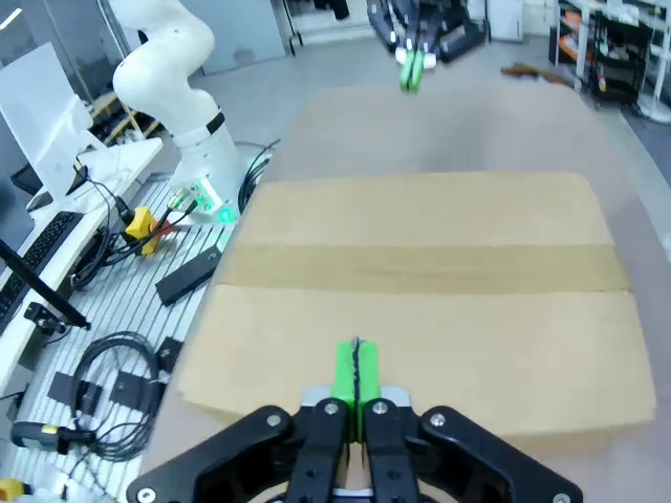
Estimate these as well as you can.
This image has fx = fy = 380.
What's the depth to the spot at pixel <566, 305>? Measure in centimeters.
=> Approximately 22.1 cm.
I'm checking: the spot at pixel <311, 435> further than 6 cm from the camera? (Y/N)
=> Y.
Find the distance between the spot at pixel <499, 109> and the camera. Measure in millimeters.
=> Approximately 540 mm.
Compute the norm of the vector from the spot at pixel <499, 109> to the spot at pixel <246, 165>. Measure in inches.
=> Approximately 20.0 in.
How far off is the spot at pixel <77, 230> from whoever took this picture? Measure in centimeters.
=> Approximately 78.1 cm.
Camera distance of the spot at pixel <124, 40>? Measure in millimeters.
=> Approximately 2622 mm.
